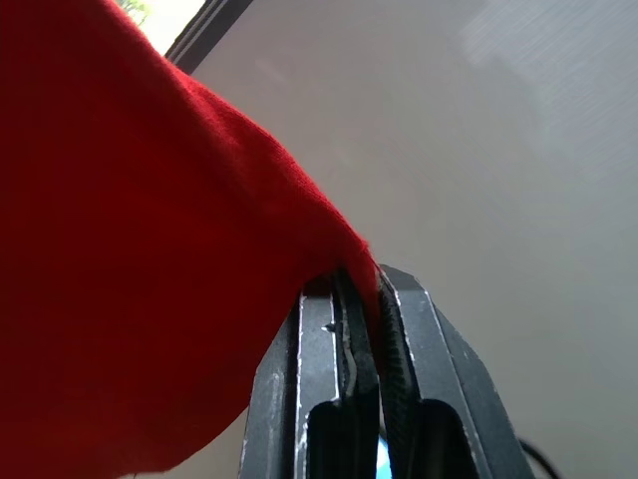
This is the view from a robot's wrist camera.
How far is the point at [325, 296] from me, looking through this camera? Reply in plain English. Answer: The z-distance from the camera to the point at [325, 296] is 0.077 m.
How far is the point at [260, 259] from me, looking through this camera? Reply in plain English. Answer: The z-distance from the camera to the point at [260, 259] is 0.099 m.
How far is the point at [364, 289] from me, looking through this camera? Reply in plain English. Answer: The z-distance from the camera to the point at [364, 289] is 0.082 m.
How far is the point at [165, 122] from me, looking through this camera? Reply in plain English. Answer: The z-distance from the camera to the point at [165, 122] is 0.080 m.
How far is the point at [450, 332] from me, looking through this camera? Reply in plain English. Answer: The z-distance from the camera to the point at [450, 332] is 0.071 m.
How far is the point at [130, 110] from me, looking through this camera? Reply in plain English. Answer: The z-distance from the camera to the point at [130, 110] is 0.080 m.
